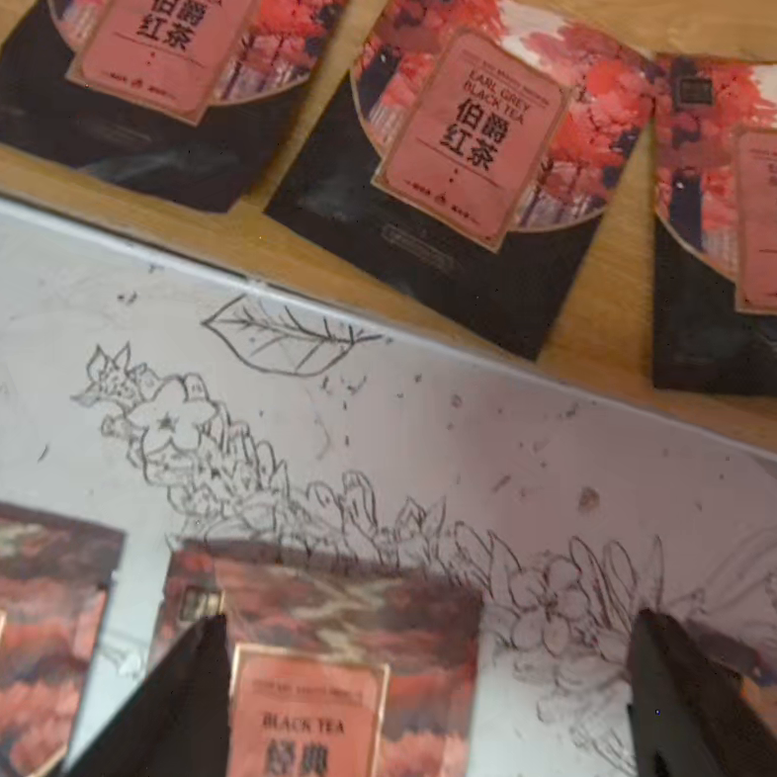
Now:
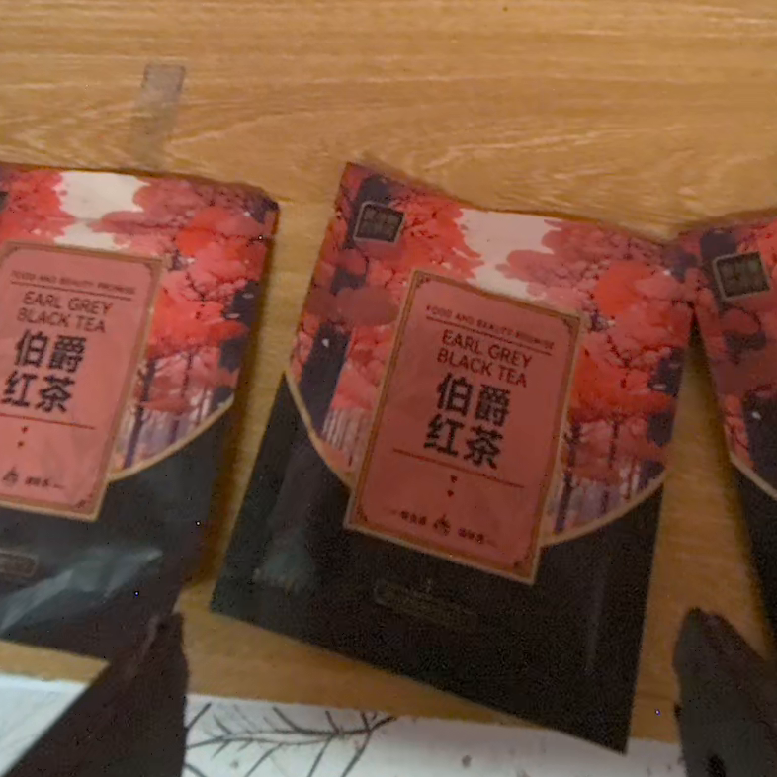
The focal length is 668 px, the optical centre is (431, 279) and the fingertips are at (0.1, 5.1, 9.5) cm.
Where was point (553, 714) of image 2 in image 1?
[495, 335]
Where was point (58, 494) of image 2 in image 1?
[171, 102]
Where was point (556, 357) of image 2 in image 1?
[548, 111]
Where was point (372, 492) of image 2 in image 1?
[396, 165]
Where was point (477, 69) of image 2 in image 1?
out of view
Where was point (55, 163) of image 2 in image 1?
out of view
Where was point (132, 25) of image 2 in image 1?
out of view
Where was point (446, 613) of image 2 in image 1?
[433, 256]
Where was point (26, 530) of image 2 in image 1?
[144, 119]
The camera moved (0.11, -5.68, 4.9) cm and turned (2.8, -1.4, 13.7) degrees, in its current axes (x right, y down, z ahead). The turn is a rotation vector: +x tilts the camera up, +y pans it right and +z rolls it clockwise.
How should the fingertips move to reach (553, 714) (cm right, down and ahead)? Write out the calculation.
Match in image 1: (495, 335)
Lens distortion: small
Without the rotation = (495, 335) rotated by (-2.8, 1.4, -13.7) degrees = (527, 349)
Parallax in y = 349 − 714 = -365 px
Pixels from centre = 349 − 279 = 70 px
Depth = (focal length × move down − pixels from centre × move ahead) / parallax = (668 × (-5.68) − 70 × 4.9) / (-365) = (-3794.24 − 343) / (-365) = -4137.24 / (-365) = 11.3 cm
Right of the camera ≈ 2.1 cm
Down from the camera ≈ 6.9 cm
From the fingertips = (right, down, depth) − fingertips = (2.1, 6.9, 11.3) − (0.1, 5.1, 9.5) = (2.0, 1.8, 1.8) cm
Would closing now pinch that exact spot? no
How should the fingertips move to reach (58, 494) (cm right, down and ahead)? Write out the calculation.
Match in image 1: (171, 102)
Lens distortion: small, but non-square pixels can throw off triangulation
Depth by eye ≈ 13.1 cm
Right of the camera ≈ -7.3 cm
Down from the camera ≈ 3.9 cm
From the fingertips = (right, down, depth) − fingertips = (-7.3, 3.9, 13.1) − (0.1, 5.1, 9.5) = (-7.4, -1.2, 3.6) cm
Would closing now pinch that exact spot? no
